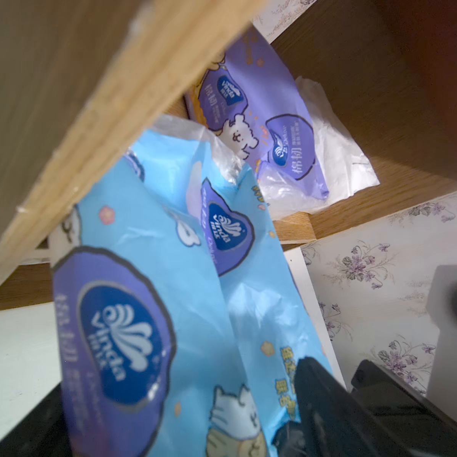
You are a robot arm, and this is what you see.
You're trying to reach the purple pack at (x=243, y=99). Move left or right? Right
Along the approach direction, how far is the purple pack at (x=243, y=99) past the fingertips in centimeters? About 12.1 cm
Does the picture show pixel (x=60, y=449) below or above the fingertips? Below
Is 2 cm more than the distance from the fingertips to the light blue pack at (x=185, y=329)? No
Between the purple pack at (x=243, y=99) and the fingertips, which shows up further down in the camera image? The fingertips
